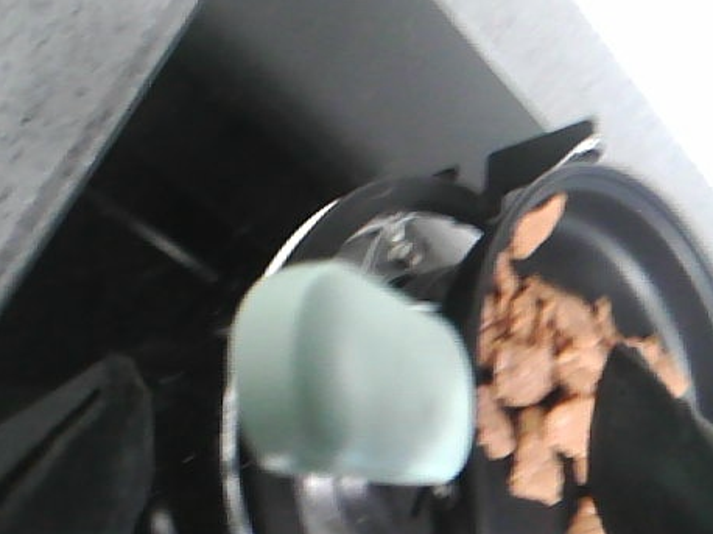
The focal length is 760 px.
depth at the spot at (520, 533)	20.7 centimeters.
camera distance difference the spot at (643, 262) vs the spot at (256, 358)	16.4 centimeters.
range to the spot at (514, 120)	35.4 centimeters.
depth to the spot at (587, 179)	22.7 centimeters.
